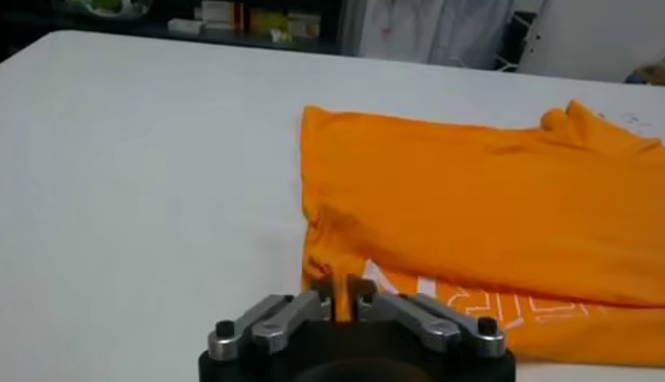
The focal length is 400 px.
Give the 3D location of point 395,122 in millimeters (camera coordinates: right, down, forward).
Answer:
(77, -85, 493)

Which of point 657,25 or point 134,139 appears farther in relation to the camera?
point 657,25

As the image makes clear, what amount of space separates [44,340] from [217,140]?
24.6 centimetres

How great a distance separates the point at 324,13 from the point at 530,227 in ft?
5.584

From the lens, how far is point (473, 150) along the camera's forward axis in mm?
471

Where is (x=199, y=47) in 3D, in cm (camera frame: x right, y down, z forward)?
(-21.4, -23.1, 63.1)

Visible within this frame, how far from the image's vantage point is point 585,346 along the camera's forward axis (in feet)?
0.893

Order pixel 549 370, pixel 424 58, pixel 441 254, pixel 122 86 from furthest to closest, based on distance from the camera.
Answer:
pixel 424 58, pixel 122 86, pixel 441 254, pixel 549 370

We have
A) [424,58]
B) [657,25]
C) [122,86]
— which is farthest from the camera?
[657,25]

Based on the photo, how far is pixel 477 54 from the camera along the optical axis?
202.8 centimetres

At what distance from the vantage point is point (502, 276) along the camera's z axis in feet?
1.020

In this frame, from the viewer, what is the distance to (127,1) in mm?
1522

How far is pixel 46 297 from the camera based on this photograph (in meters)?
0.253

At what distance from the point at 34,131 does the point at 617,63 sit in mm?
2582

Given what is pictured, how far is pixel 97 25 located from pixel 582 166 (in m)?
1.773

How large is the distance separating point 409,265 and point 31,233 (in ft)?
0.947

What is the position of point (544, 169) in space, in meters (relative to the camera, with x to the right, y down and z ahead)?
(0.242, -0.025, 0.454)

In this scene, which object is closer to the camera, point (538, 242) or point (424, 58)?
point (538, 242)

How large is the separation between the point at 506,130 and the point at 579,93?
271 mm

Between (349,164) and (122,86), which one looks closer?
(349,164)

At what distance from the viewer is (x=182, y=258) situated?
0.960 feet

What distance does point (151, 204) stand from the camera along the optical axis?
335mm

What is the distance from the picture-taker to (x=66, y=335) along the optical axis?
235mm
